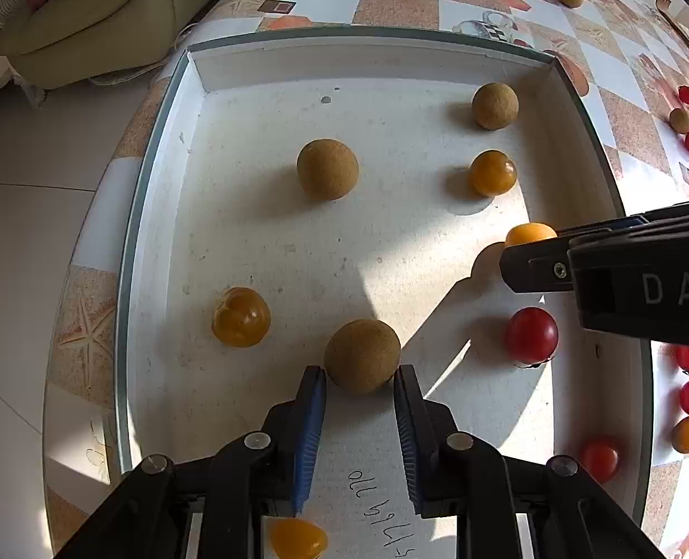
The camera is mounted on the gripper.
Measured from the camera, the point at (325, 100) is 16.7 cm away.
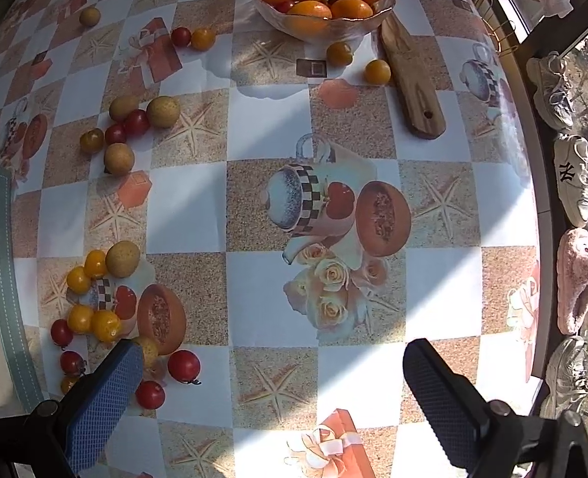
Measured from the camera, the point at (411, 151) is 21.6 cm away.
